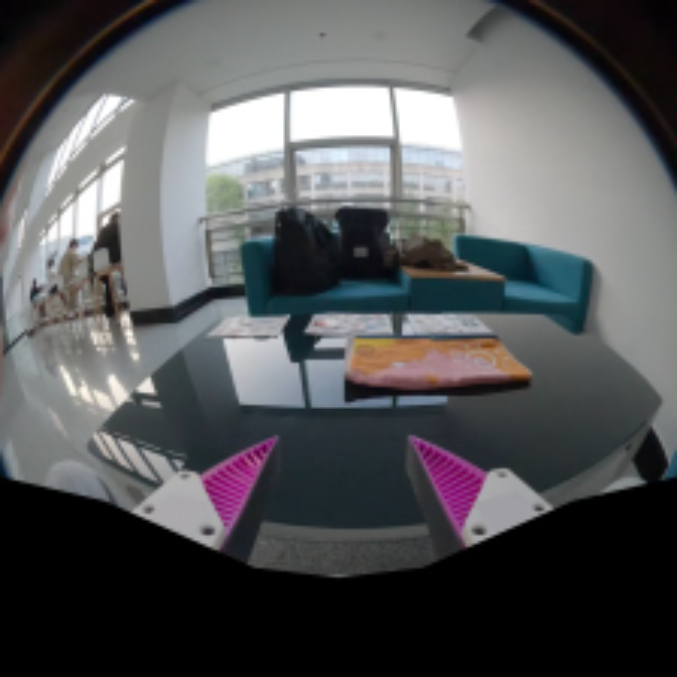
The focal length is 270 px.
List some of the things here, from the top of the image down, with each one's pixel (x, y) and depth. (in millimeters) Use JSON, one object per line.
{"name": "black backpack", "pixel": [306, 252], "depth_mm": 1064}
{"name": "black backpack", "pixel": [367, 252], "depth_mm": 1408}
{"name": "brown bag", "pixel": [421, 252], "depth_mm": 1094}
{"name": "teal sofa", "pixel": [258, 255], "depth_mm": 1034}
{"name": "teal sofa", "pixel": [551, 282], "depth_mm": 1242}
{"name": "wooden side table", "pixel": [479, 288], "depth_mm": 1016}

